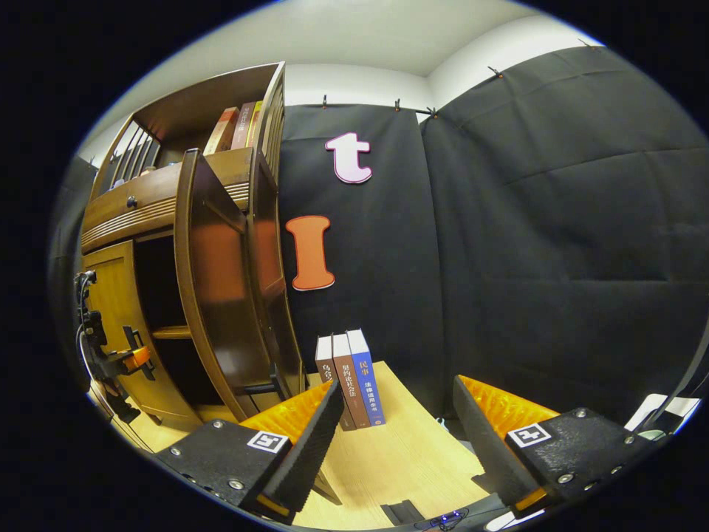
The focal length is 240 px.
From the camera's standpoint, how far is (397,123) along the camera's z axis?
42.42 inches

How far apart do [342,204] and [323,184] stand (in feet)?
0.436

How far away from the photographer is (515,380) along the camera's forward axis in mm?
609

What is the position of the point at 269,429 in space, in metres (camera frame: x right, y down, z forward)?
(-0.044, 0.086, 0.081)

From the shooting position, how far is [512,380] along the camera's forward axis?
2.058ft

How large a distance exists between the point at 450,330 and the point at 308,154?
3.750 feet

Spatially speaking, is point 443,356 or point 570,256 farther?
point 443,356

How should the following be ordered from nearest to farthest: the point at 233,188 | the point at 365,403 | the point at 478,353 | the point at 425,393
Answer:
the point at 233,188, the point at 365,403, the point at 478,353, the point at 425,393

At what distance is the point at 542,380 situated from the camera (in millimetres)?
495

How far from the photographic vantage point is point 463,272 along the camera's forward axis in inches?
36.35

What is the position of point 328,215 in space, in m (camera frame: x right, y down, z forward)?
(-0.115, -0.242, 0.978)

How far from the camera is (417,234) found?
1.047 m

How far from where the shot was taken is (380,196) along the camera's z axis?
102.9 centimetres

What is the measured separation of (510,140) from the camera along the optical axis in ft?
1.949

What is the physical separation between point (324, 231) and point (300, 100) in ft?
3.086

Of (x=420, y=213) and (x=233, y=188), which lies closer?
(x=233, y=188)

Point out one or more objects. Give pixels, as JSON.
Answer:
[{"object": "counter", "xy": [394, 458]}]

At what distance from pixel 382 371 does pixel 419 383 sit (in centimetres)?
34.1
